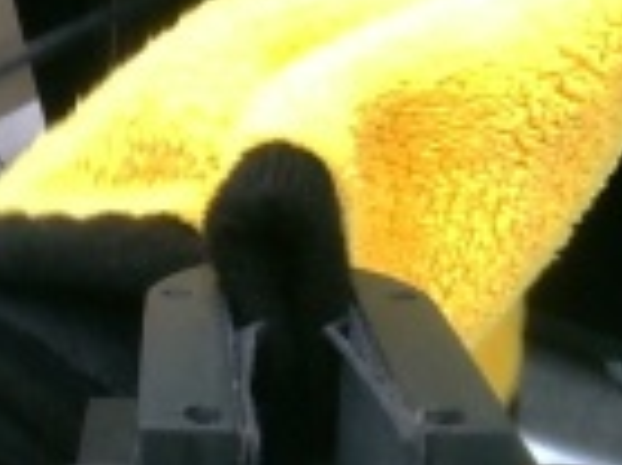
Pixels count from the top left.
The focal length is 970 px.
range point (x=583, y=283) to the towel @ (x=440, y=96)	126 cm
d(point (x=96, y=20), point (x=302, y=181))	123 cm
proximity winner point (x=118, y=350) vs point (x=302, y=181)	Point (x=302, y=181)
